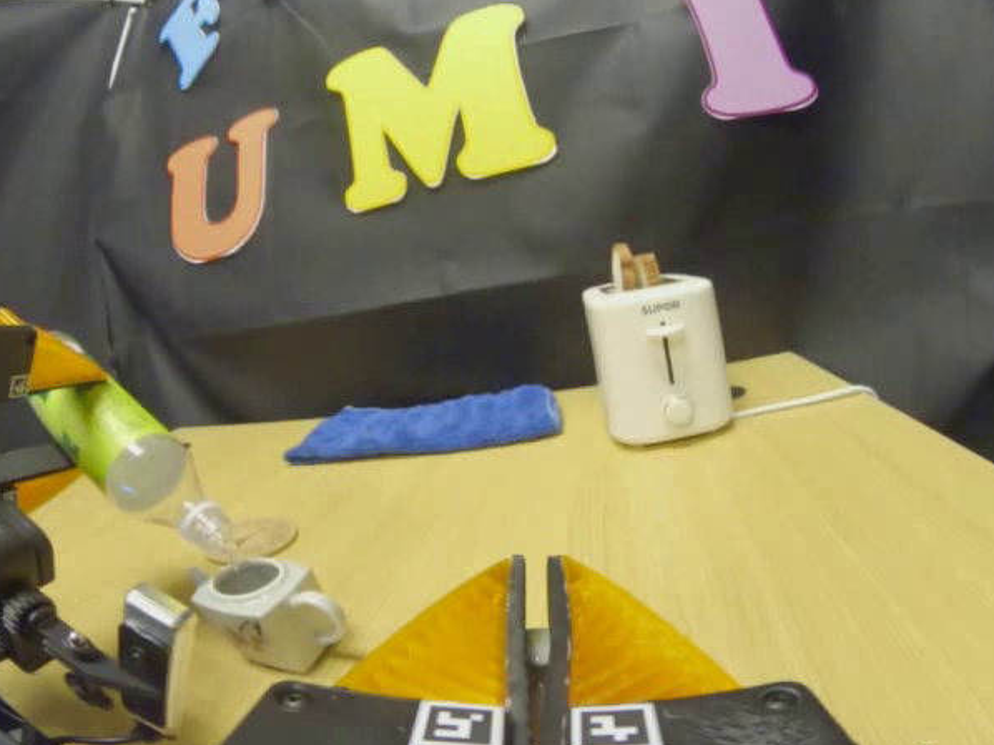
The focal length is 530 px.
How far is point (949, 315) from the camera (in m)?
0.54
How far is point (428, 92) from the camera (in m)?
0.75
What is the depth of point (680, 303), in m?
0.46
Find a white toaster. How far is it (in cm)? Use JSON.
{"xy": [660, 356], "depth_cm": 47.3}
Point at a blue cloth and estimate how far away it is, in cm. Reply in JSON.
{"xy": [428, 423], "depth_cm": 65.3}
